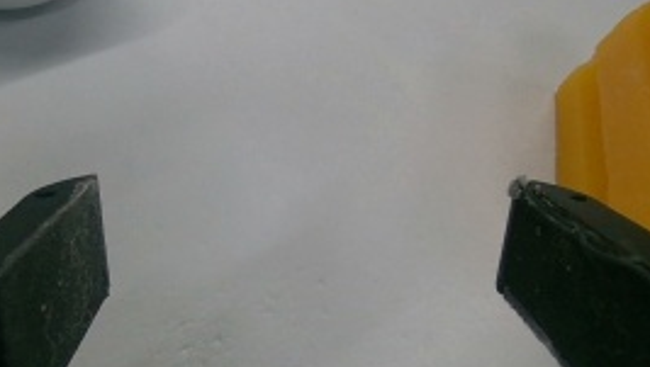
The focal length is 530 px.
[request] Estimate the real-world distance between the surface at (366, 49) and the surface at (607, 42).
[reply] approx 9.3 centimetres
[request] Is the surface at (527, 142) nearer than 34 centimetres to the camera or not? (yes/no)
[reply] Yes
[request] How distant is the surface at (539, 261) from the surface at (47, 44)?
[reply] They're about 18.2 centimetres apart.
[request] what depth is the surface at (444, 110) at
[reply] It's 22.3 centimetres away.
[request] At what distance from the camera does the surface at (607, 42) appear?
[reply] The depth is 22.1 centimetres.
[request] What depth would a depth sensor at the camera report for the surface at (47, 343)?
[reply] Its depth is about 7.7 centimetres.
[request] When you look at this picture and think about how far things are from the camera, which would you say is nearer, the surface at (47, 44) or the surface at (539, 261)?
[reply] The surface at (539, 261), I think.
